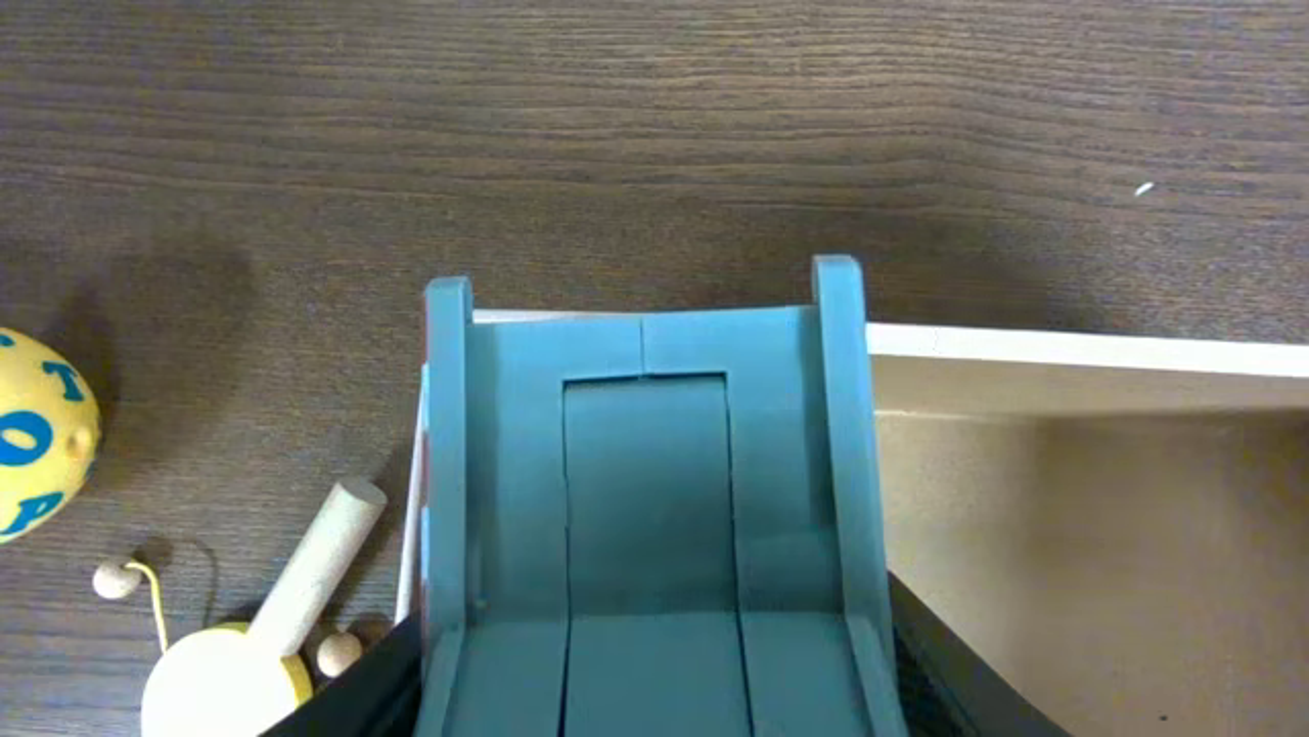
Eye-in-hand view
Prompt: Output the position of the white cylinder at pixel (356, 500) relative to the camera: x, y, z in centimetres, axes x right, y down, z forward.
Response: (-8.3, 3.8, 18.8)

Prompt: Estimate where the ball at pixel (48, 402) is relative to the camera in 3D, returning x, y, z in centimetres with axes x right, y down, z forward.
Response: (-16.7, 1.0, 18.2)

